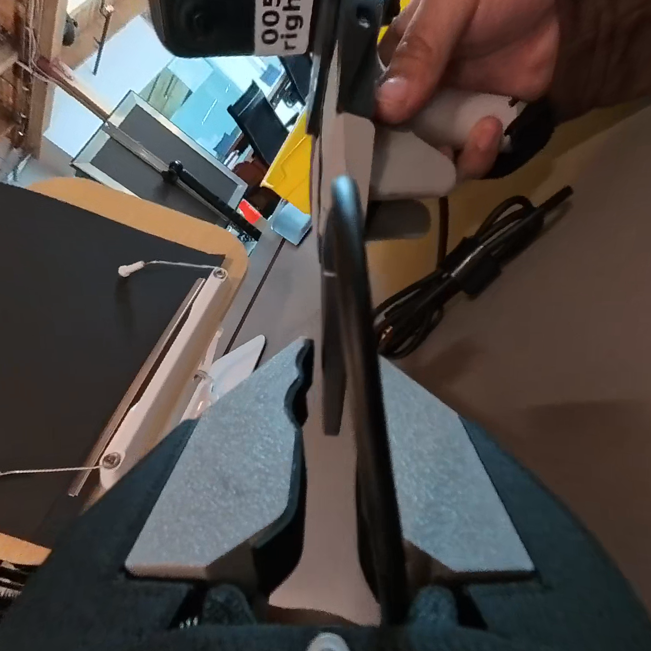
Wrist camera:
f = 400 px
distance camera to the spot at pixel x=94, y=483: 28.3 centimetres.
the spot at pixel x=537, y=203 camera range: 24.6 centimetres.
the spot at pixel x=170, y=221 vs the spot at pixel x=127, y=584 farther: The spot at pixel x=170, y=221.
